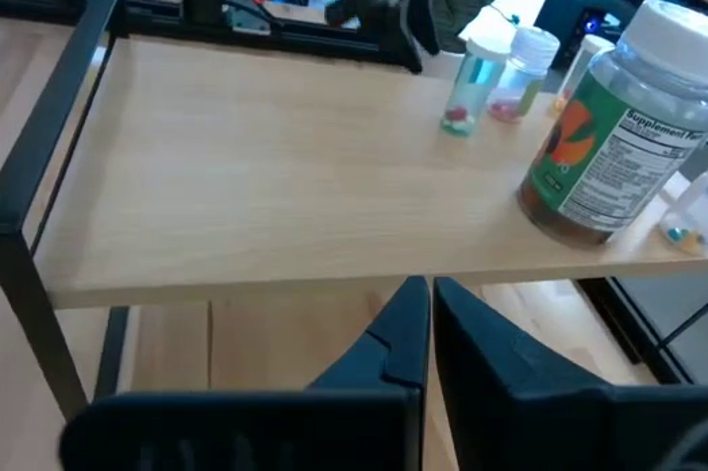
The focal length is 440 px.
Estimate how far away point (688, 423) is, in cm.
3.4
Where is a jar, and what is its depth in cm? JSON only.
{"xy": [645, 108], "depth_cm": 19.2}
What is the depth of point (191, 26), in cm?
57.8
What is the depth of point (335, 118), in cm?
27.7
